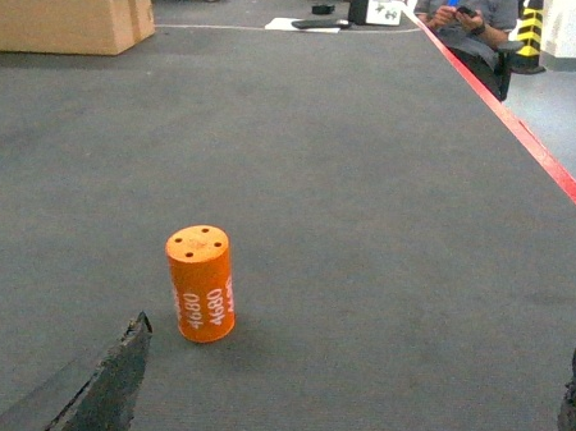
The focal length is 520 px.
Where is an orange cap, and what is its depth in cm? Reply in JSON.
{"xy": [200, 284], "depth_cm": 36.7}
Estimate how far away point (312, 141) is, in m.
0.766
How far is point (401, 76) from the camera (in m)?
1.076
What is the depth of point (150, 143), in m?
0.741
